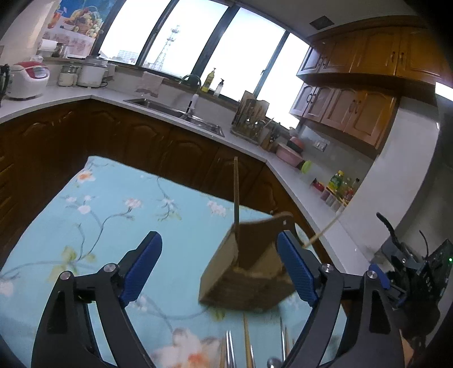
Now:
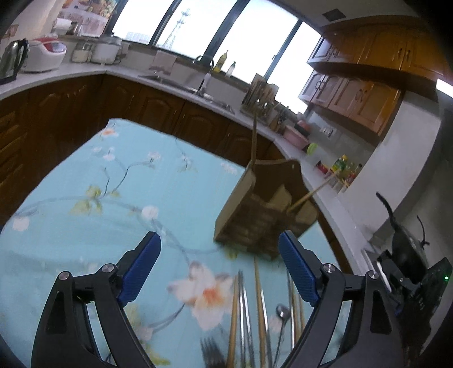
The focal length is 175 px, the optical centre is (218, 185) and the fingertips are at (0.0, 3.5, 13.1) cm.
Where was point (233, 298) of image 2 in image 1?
[220, 360]
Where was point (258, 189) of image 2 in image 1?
[242, 257]
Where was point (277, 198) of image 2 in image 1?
[266, 262]
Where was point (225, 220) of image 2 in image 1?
[208, 286]
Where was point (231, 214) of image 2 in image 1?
[214, 282]
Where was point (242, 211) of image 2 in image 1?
[225, 282]
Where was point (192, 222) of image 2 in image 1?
[175, 283]
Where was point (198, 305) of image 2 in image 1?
out of view
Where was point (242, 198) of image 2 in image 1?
[224, 272]
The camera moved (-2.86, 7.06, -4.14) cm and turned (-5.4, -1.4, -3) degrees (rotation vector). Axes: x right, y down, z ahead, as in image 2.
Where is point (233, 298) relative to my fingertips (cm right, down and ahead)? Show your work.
Match in image 1: (220, 360)
Lens distortion: too large to triangulate
Estimated depth ≈ 22.6 cm
Right of the camera ≈ 2.3 cm
Down from the camera ≈ 17.2 cm
From the fingertips = (right, down, depth) − fingertips = (2.3, 17.2, 22.6) − (0.0, 3.5, 13.1) = (2.3, 13.7, 9.5) cm
Is that point where the fingertips would close? no
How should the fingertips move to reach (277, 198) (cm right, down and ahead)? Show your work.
Match in image 1: (266, 262)
Lens distortion: too large to triangulate
Estimated depth ≈ 29.3 cm
Right of the camera ≈ 10.4 cm
Down from the camera ≈ 2.2 cm
From the fingertips = (right, down, depth) − fingertips = (10.4, 2.2, 29.3) − (0.0, 3.5, 13.1) = (10.4, -1.3, 16.2) cm
Is that point where the fingertips would close? no
